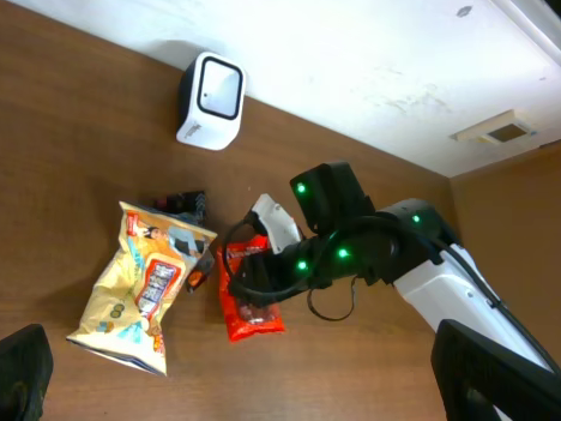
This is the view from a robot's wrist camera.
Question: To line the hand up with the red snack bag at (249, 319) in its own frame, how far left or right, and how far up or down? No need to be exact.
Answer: Right 1 cm and down 30 cm

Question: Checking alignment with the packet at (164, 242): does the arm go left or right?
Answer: Left

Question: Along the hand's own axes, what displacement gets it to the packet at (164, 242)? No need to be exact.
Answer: Left 10 cm, down 18 cm and forward 33 cm

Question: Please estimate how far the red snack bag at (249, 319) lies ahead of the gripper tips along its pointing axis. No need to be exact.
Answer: 34 cm

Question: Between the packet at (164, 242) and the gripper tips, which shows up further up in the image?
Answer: The packet at (164, 242)

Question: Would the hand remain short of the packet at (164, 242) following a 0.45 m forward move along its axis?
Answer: Nope

